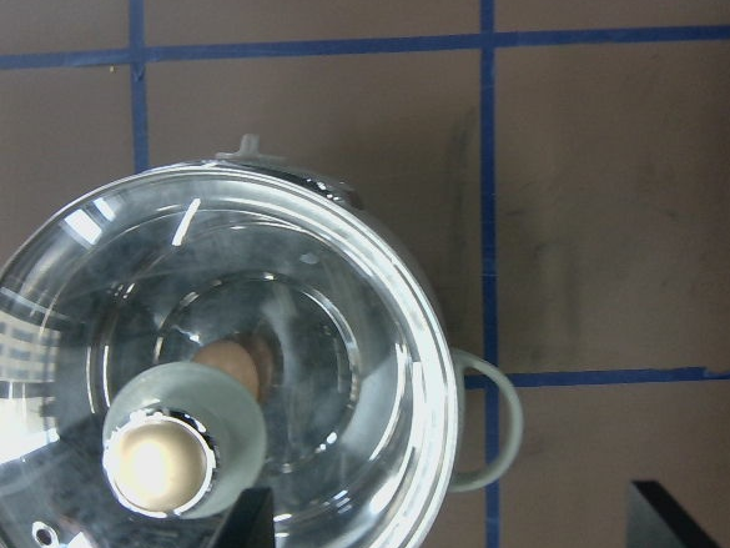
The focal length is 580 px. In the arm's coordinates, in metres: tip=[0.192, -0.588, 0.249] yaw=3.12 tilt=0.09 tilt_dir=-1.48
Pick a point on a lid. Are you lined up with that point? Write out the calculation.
Lid: at (195, 298)
Spot straight below the gripper: (430, 400)
Error right in the image ~ -0.128 m
Error up in the image ~ 0.050 m
Image right, in the arm's axes = (cos(yaw), sin(yaw)) = (cos(3.12), sin(3.12)) = (-1.000, 0.022)
Image up, in the arm's axes = (-sin(yaw), cos(yaw)) = (-0.022, -1.000)
Move = error right * image right + error up * image up = -0.128 * (-1.000, 0.022) + 0.050 * (-0.022, -1.000) = (0.127, -0.053) m
New position = tip + move = (0.192, -0.588) + (0.127, -0.053) = (0.319, -0.641) m
Length of the move = sqrt(0.127**2 + (-0.053)**2) = 0.138 m
Lined up (within 0.02 m)? 0.138 >= 0.02, so no
